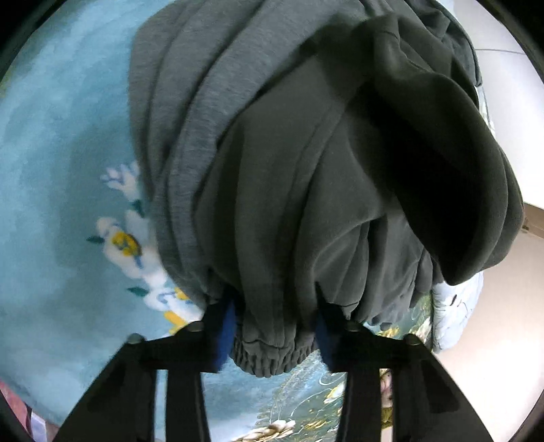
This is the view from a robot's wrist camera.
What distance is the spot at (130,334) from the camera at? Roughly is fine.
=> 0.13 meters.
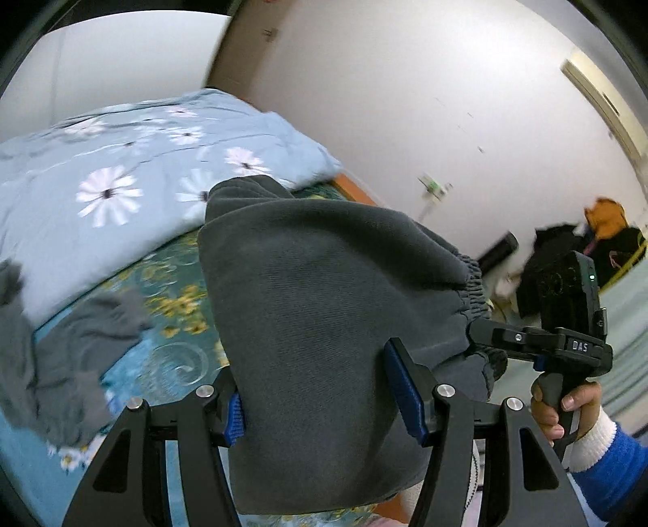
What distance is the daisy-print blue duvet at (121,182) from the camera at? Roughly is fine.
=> 0.46 meters.
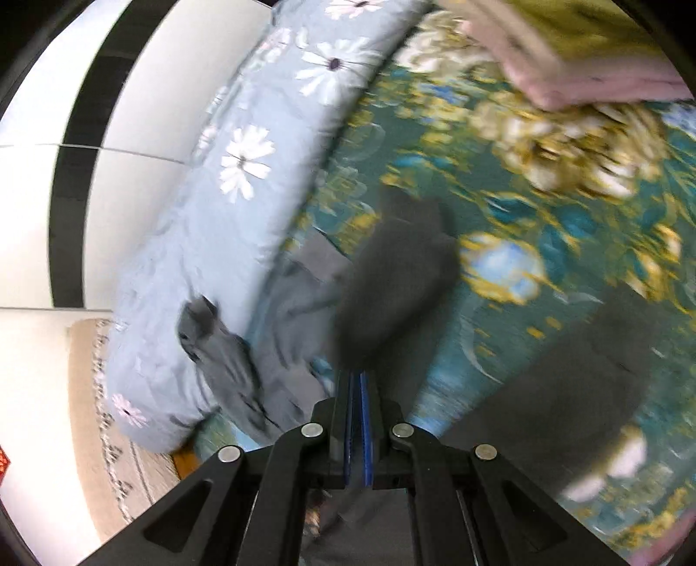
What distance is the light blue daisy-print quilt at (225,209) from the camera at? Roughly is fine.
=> 0.55 meters.
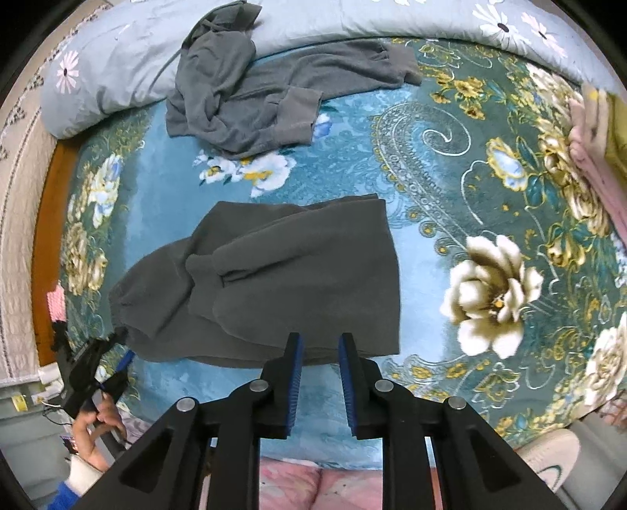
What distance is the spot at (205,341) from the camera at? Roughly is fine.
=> 0.29 meters.
